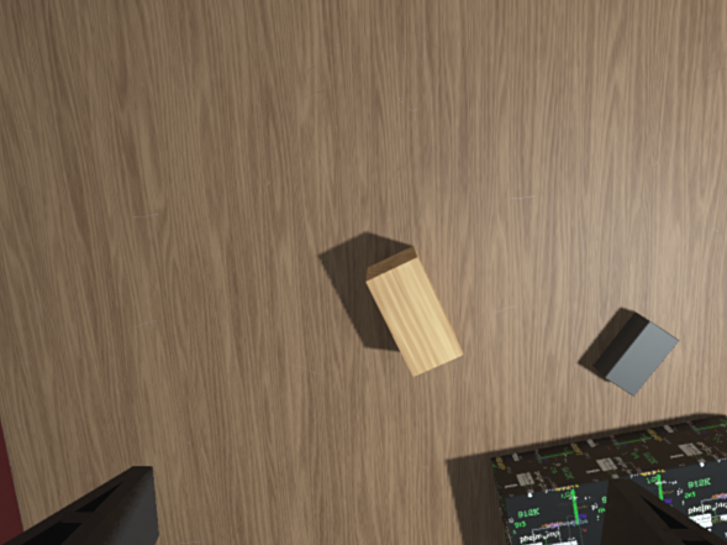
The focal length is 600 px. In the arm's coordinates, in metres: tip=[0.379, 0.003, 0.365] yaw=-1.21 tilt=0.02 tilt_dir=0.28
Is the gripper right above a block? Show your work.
Block: at (412, 312)
Where the gripper would land: (381, 242)
Error right in the image ≈ 0.022 m
Error up in the image ≈ -0.040 m
Image right, in the arm's axes = (cos(yaw), sin(yaw)) = (cos(-1.21), sin(-1.21)) = (0.353, -0.936)
Image up, in the arm's axes = (-sin(yaw), cos(yaw)) = (0.936, 0.353)
Move = error right × image right + error up × image up = 0.022 × (0.353, -0.936) + (-0.040) × (0.936, 0.353) = (-0.030, -0.035) m
Goal = tip + move = (0.379, 0.003) + (-0.030, -0.035) = (0.349, -0.032) m
Distance to move = √((-0.030)² + (-0.035)²) = 0.046 m
Lined up (within 0.02 m)? 0.046 ≥ 0.02, so no
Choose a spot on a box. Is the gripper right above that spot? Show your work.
Box: at (575, 491)
Where the gripper would land: (381, 242)
Error right in the image ≈ 0.139 m
Error up in the image ≈ -0.167 m
Image right, in the arm's axes = (cos(yaw), sin(yaw)) = (cos(-1.21), sin(-1.21)) = (0.353, -0.936)
Image up, in the arm's axes = (-sin(yaw), cos(yaw)) = (0.936, 0.353)
Move = error right × image right + error up × image up = 0.139 × (0.353, -0.936) + (-0.167) × (0.936, 0.353) = (-0.107, -0.189) m
Goal = tip + move = (0.379, 0.003) + (-0.107, -0.189) = (0.272, -0.186) m
Distance to move = √((-0.107)² + (-0.189)²) = 0.217 m
Lined up (within 0.02 m)? 0.217 ≥ 0.02, so no
